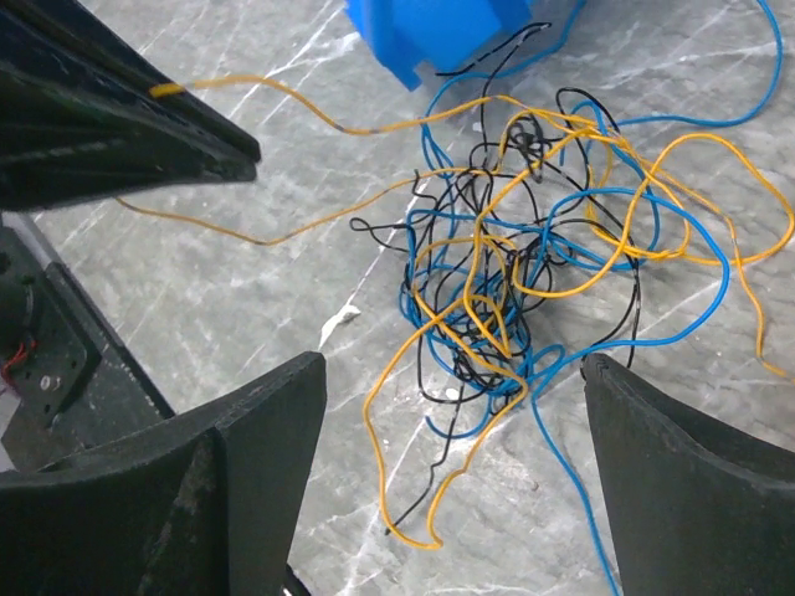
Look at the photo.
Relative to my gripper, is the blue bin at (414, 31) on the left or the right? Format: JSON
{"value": "left"}
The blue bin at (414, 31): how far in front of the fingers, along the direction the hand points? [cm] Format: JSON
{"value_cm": 18.0}
